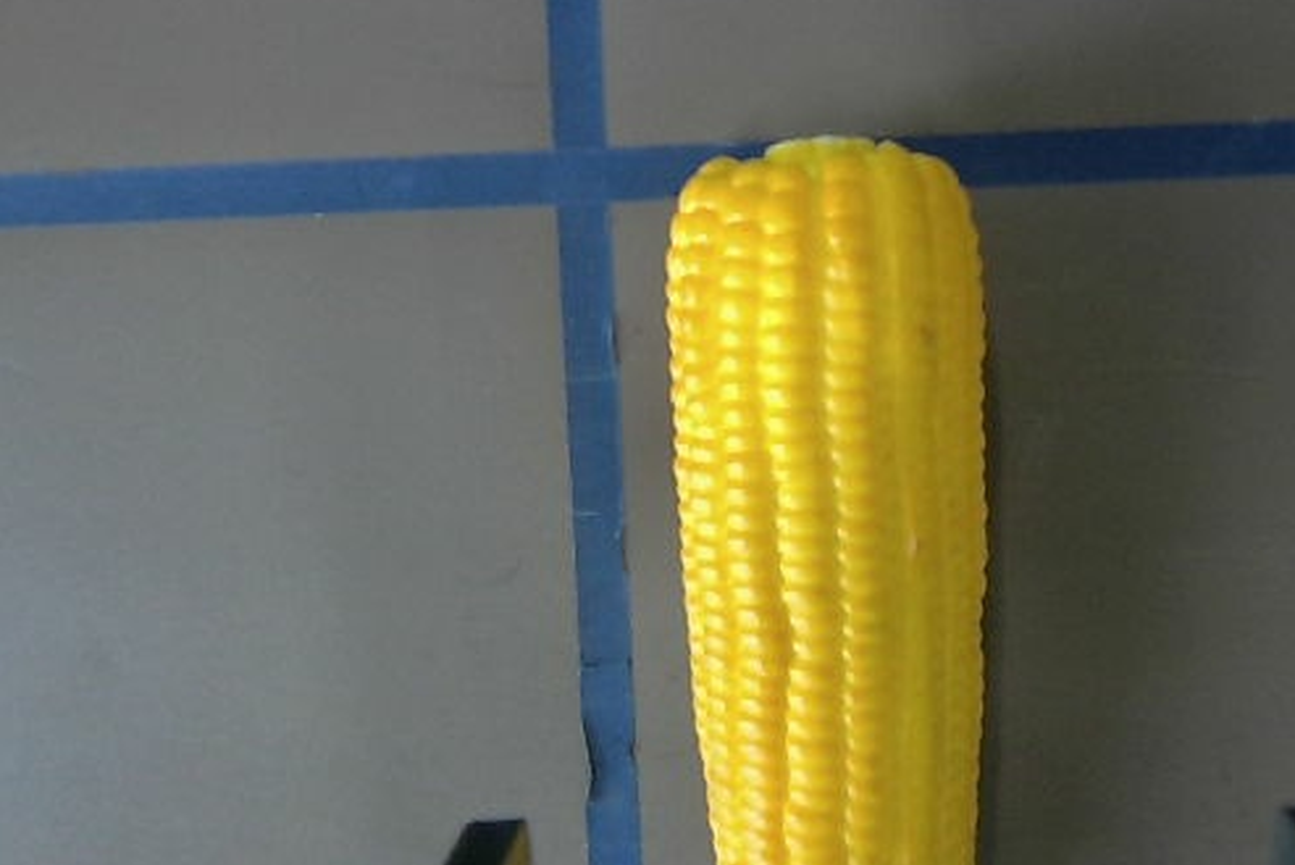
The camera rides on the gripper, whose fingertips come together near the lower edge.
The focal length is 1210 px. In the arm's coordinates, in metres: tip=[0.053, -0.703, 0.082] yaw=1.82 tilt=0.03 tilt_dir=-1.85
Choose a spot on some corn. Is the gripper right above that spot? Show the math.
Corn: pixel (823, 256)
Spot straight below the gripper: (882, 755)
Gap right in the picture ≈ -0.008 m
Gap up in the picture ≈ 0.077 m
Picture right, in the arm's axes = (cos(yaw), sin(yaw)) = (cos(1.82), sin(1.82)) = (-0.247, 0.969)
Picture up, in the arm's axes = (-sin(yaw), cos(yaw)) = (-0.969, -0.247)
Move = gap right × picture right + gap up × picture up = -0.008 × (-0.247, 0.969) + 0.077 × (-0.969, -0.247) = (-0.073, -0.027) m
Goal = tip + move = (0.053, -0.703) + (-0.073, -0.027) = (-0.020, -0.730) m
Distance to move = √((-0.073)² + (-0.027)²) = 0.078 m
Lined up (within 0.02 m)? 0.078 ≥ 0.02, so no
